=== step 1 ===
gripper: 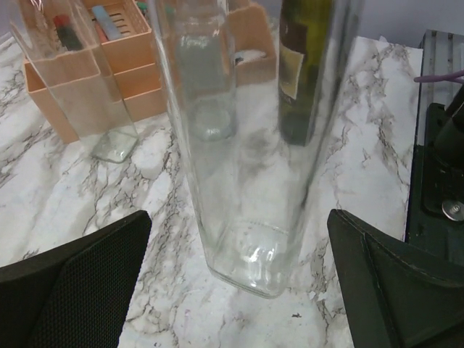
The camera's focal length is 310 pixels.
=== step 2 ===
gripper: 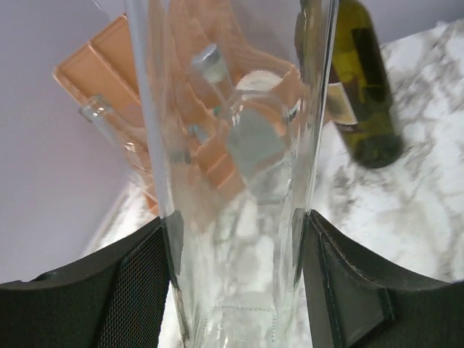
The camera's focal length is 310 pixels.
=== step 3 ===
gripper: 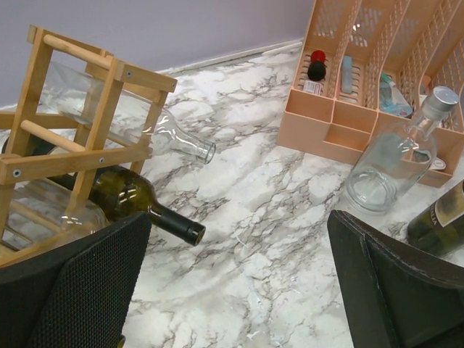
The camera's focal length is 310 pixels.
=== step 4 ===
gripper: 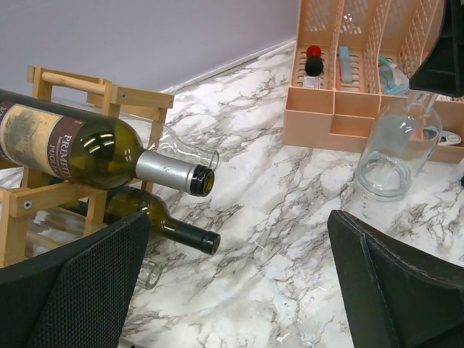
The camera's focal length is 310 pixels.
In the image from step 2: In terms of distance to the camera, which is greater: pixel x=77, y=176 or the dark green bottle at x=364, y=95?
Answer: pixel x=77, y=176
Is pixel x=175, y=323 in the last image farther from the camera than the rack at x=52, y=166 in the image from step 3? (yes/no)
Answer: yes
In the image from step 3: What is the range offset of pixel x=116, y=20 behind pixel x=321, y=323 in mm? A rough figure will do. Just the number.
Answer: 167
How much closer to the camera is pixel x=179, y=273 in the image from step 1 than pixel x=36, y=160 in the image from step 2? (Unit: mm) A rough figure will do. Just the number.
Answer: 303
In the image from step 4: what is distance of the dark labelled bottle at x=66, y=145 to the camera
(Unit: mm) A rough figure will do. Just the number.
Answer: 293
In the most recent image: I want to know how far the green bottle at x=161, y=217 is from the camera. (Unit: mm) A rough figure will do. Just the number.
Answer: 423
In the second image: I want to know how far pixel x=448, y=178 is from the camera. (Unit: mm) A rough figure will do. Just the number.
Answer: 338
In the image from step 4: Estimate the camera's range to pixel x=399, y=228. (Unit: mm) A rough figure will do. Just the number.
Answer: 480
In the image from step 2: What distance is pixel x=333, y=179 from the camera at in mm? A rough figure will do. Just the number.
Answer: 431
